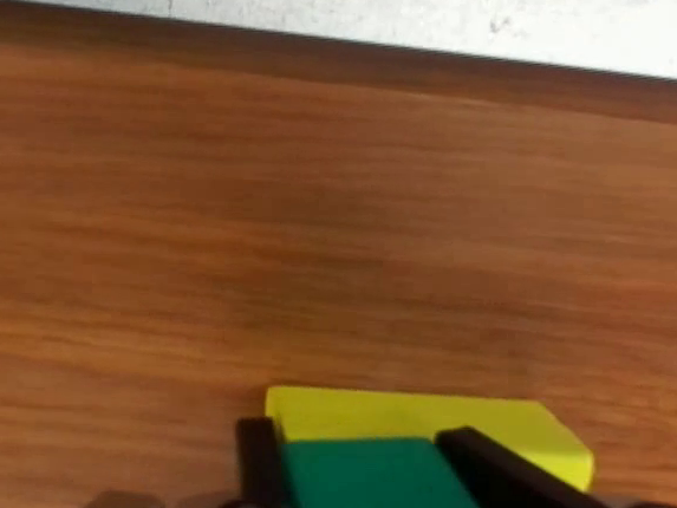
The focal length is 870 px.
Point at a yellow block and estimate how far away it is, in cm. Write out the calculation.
Location: (321, 415)
Edges: (266, 397), (589, 450)
Size in the image = sqrt((589 - 266)**2 + (450 - 397)**2) = 327 px
True size ~ 6.6 cm
Depth = focal length * true size / size in the image = 870 * 6.6 / 327 = 17.6 cm
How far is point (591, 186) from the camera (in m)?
0.17
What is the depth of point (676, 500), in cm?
20.3
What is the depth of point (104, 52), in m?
0.17
